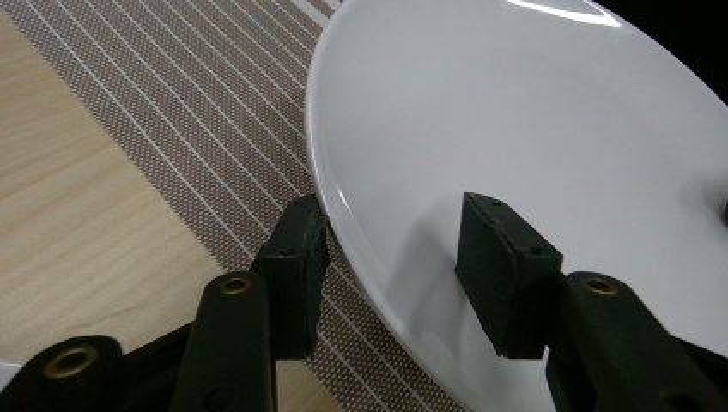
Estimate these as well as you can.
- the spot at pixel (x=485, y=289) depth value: 8.4 cm.
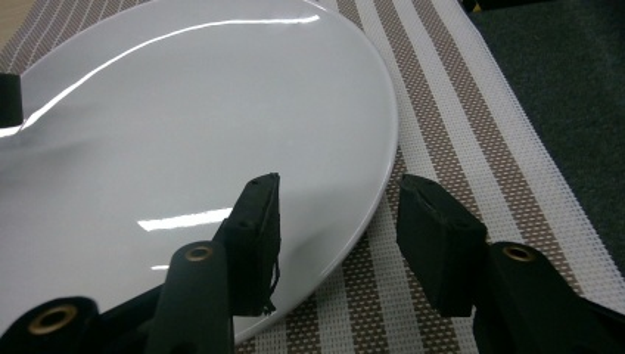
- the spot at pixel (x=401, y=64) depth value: 17.2 cm.
